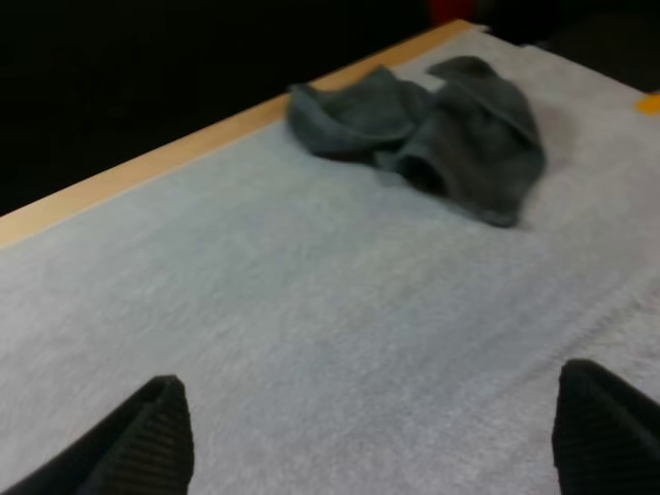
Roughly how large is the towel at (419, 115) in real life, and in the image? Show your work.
Real size ≈ 22.2 cm
Edges: (345, 86), (545, 165)
Size in the image = √((545 - 345)² + (165 - 86)²) = 215 px
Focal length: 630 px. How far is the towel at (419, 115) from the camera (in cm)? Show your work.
Distance from the camera = focal length · real size / size in the image = 630 · 22.2 / 215 = 65.1 cm
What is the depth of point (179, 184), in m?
0.674
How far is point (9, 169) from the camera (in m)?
0.820
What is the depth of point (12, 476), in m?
0.448
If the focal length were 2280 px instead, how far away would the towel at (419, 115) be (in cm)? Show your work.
Distance from the camera = focal length · real size / size in the image = 2280 · 22.2 / 215 = 235.4 cm
